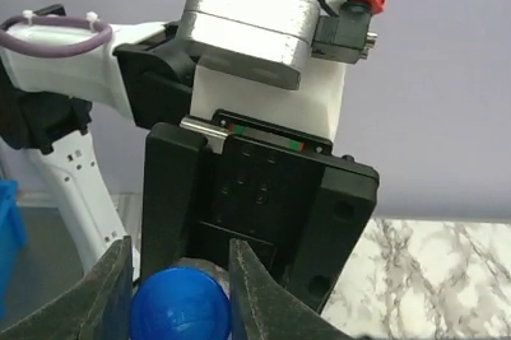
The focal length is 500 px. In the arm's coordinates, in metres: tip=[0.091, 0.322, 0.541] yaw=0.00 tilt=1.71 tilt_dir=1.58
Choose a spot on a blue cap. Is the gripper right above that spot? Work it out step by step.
Blue cap: pixel (180, 308)
Where the gripper would land: below the picture
Offset right in the picture ≈ -0.001 m
Offset up in the picture ≈ -0.018 m, ignoring height (the point only appears above the landing spot because of the viewpoint)
Picture right, in the arm's axes = (cos(yaw), sin(yaw)) = (cos(0.00), sin(0.00)) = (1.000, 0.000)
Picture up, in the arm's axes = (-sin(yaw), cos(yaw)) = (0.000, 1.000)
Move = offset right · picture right + offset up · picture up = -0.001 · (1.000, 0.000) + (-0.018) · (0.000, 1.000) = (-0.001, -0.018) m
Target = tip + move = (0.091, 0.322) + (-0.001, -0.018) = (0.090, 0.304) m
Distance to move = √((-0.001)² + (-0.018)²) = 0.018 m
Lined up (within 0.02 m)? 0.018 < 0.02, so yes
